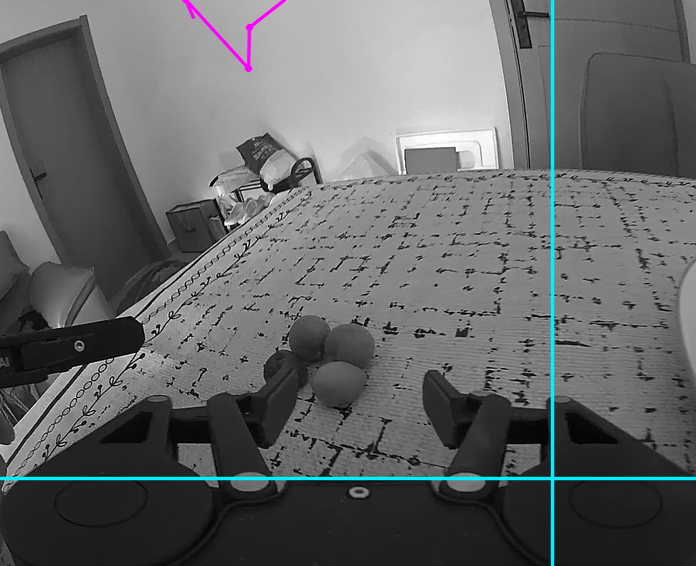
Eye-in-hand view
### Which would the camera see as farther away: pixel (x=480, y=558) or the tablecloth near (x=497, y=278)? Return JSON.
{"answer": "tablecloth near (x=497, y=278)"}

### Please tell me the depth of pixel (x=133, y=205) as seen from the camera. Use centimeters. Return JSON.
{"answer_cm": 230.9}

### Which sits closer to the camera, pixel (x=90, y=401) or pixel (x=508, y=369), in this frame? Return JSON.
{"answer": "pixel (x=508, y=369)"}

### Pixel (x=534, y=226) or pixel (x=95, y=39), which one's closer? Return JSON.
{"answer": "pixel (x=534, y=226)"}

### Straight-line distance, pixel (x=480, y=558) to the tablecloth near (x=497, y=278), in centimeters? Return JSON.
{"answer_cm": 21.8}

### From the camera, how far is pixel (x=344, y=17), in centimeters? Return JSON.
{"answer_cm": 137.8}

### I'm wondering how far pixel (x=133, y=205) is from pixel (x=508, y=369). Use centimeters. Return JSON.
{"answer_cm": 275.9}

